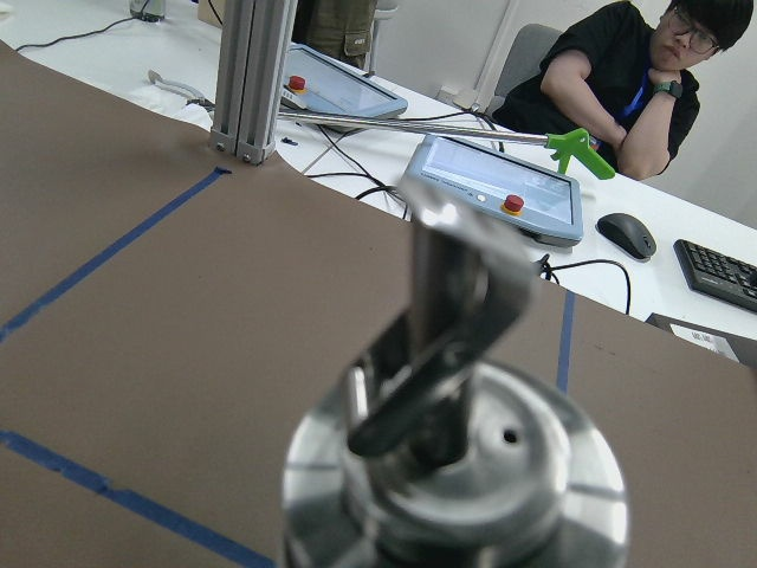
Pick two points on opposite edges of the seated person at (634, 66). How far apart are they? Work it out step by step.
Actual span ≈ 42.5 cm
Edges: (567, 29), (699, 103)
Span in pixels = √((699 - 567)² + (103 - 29)²) = 151 px
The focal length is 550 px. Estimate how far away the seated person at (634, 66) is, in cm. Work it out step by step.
Depth = focal length · actual span / span in pixels = 550 · 42.5 / 151 = 154.8 cm
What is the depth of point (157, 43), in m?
1.051
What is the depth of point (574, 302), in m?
0.589
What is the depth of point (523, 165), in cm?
100.7
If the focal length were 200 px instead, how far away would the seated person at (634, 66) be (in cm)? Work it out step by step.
Depth = focal length · actual span / span in pixels = 200 · 42.5 / 151 = 56.3 cm
